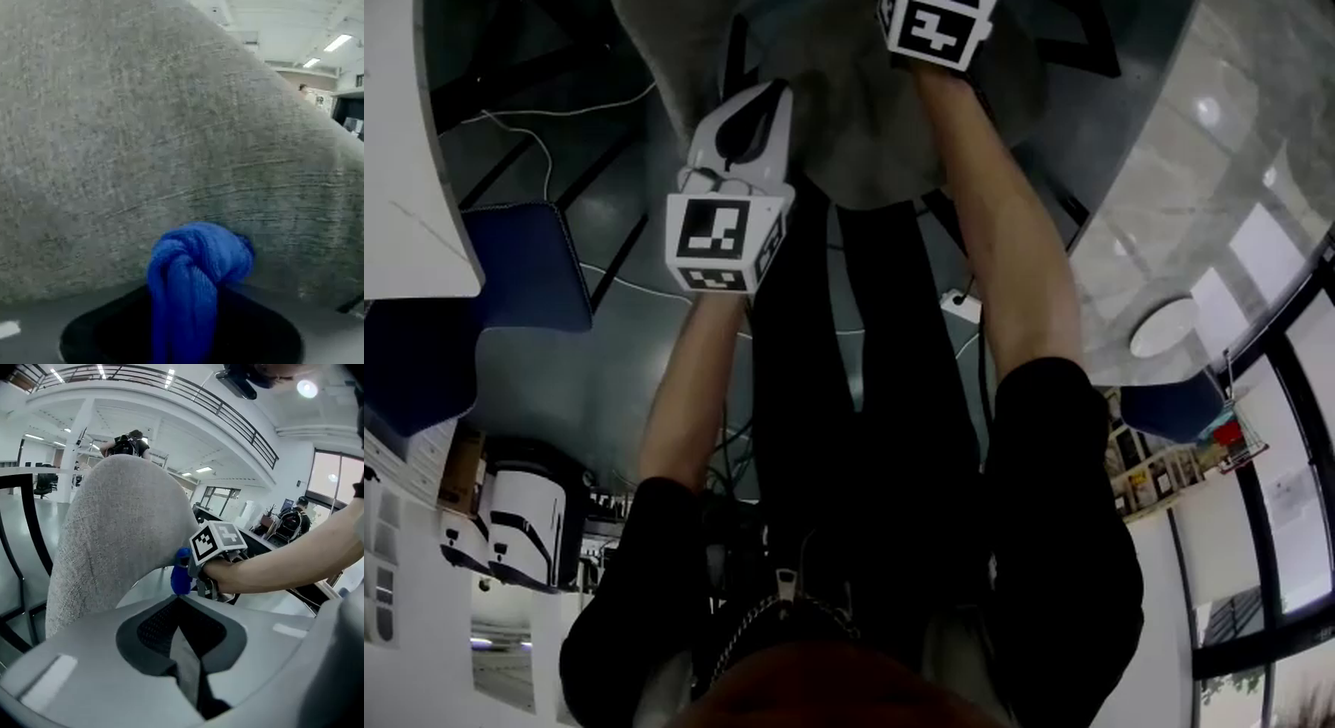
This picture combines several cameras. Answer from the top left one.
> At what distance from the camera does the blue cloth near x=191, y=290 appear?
72 millimetres
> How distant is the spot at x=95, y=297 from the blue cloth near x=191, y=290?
49 millimetres
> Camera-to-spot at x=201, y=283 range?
74 millimetres
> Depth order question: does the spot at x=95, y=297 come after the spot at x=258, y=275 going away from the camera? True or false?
false
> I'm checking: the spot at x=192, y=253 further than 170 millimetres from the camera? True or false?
false
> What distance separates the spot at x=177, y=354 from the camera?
68 millimetres
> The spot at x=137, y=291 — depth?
75 millimetres
